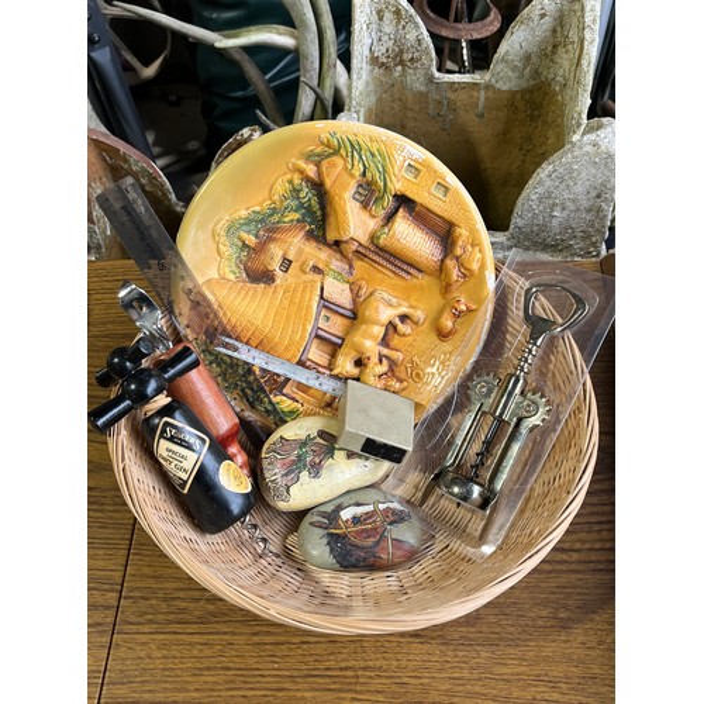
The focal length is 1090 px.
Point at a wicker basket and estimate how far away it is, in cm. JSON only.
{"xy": [366, 593], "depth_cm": 76.5}
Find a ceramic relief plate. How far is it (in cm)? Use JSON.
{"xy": [341, 265], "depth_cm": 86.3}
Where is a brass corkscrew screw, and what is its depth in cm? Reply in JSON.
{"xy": [500, 416], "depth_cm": 81.1}
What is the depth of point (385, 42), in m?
0.895
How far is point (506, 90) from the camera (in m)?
0.924
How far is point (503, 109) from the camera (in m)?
0.939
